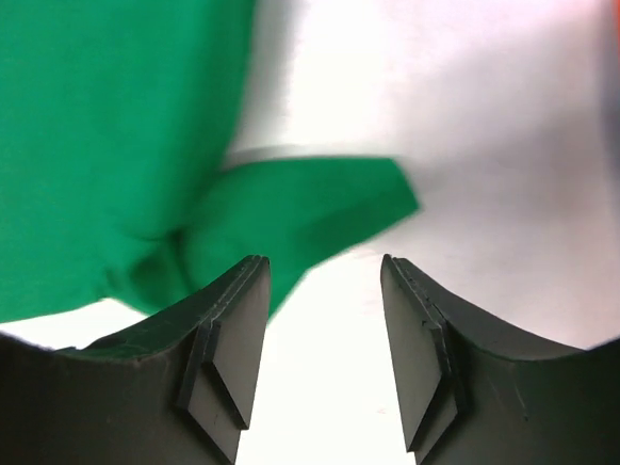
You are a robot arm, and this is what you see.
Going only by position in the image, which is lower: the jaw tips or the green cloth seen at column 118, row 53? the jaw tips
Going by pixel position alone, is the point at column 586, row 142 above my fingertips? yes
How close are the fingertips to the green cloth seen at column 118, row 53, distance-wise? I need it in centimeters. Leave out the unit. 13.6
